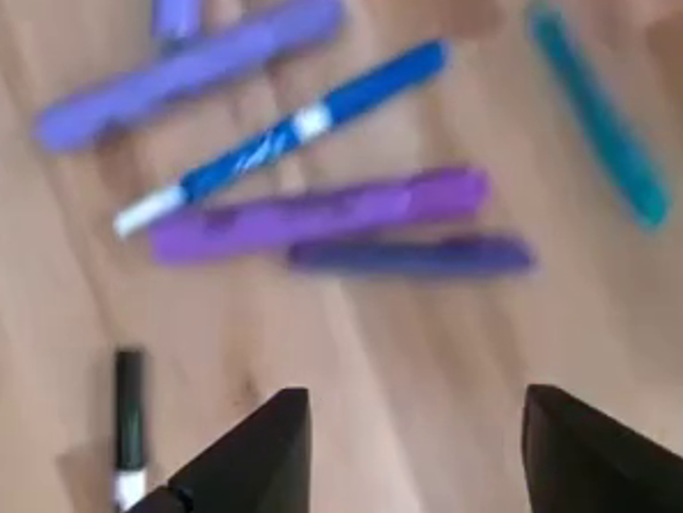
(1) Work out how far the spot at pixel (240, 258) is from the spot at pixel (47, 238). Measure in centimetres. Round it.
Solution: I'd say 8 centimeters.
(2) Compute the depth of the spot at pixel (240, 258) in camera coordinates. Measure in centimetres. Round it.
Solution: It's roughly 28 centimeters from the lens.
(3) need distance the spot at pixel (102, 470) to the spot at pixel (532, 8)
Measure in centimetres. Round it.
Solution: It comes to 24 centimeters.
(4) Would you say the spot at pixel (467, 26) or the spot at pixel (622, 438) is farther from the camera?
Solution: The spot at pixel (467, 26), it's more distant.
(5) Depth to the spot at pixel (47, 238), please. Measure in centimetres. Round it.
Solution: Maybe 30 centimeters.
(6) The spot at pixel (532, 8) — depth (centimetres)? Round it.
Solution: The spot at pixel (532, 8) sits about 27 centimeters away.
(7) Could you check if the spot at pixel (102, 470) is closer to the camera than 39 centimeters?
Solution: Yes
